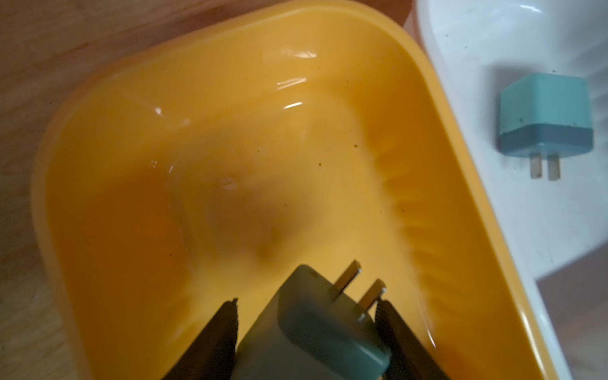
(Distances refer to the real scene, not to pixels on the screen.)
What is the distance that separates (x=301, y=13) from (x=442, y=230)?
116 mm

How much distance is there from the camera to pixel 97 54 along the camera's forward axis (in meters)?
0.149

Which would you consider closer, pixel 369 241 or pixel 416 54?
pixel 416 54

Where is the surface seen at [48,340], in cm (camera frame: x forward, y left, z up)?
(14.0, 15.8, -8.7)

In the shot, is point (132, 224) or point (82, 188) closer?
point (82, 188)

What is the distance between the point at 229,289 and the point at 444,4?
0.219 m

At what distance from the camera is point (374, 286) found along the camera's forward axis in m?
0.083

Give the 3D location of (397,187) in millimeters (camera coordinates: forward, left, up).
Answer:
(140, -58, 2)

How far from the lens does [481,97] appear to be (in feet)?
0.528

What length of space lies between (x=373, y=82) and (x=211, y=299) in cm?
15.4

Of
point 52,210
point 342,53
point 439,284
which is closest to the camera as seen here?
point 52,210

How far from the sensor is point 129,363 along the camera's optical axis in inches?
3.64

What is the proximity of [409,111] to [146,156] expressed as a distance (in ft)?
0.466

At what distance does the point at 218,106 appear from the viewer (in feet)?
0.415

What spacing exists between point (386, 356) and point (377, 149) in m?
0.109

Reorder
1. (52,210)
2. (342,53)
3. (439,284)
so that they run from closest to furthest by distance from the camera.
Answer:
(52,210)
(342,53)
(439,284)

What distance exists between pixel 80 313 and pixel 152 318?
0.112ft

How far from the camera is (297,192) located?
14.9cm

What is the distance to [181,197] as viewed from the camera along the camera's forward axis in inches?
5.65

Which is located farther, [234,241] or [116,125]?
[234,241]

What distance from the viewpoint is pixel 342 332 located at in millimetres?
64

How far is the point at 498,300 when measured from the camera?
9.9 cm

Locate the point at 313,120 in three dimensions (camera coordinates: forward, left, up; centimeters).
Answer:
(15.1, -0.6, 4.4)
